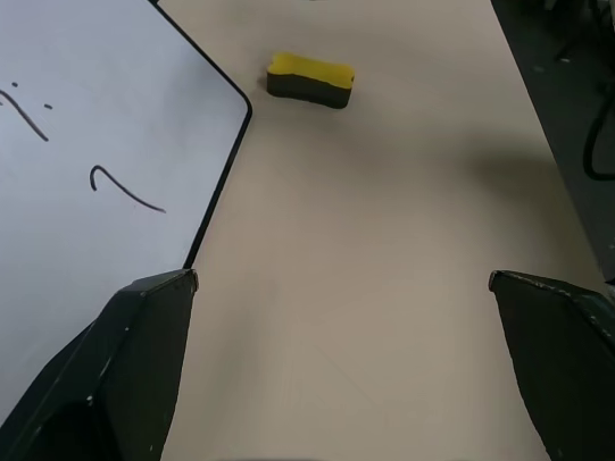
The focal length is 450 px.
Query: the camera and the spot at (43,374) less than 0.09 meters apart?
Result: Yes
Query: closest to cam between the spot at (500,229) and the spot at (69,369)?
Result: I'd say the spot at (69,369).
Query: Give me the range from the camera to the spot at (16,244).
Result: 0.176 meters or so.
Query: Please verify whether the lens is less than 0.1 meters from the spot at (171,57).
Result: No
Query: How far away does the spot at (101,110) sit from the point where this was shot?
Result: I'd say 0.234 meters.
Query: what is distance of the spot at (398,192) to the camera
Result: Depth: 0.298 meters.
